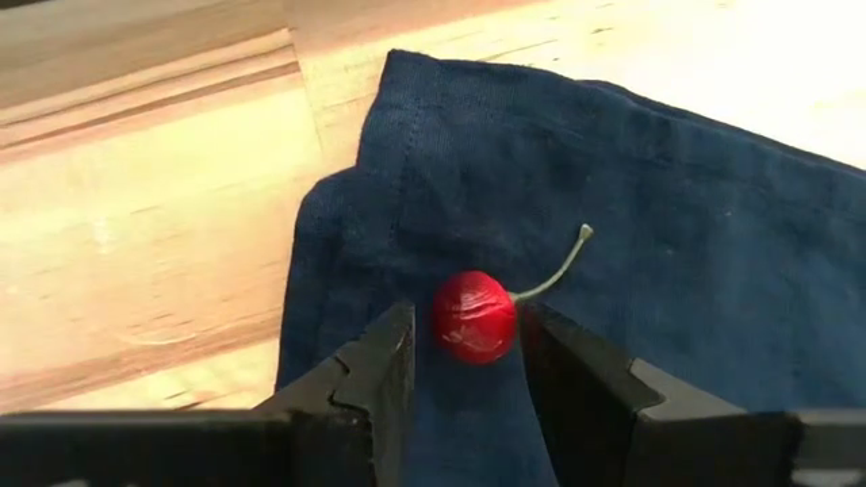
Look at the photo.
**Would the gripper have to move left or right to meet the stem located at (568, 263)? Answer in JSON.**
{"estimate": "right"}

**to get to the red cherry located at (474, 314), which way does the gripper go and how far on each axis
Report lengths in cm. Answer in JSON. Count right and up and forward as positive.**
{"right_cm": -0.1, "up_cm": 0.3, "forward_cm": -0.1}

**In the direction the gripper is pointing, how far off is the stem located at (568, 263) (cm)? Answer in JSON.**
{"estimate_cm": 1.6}

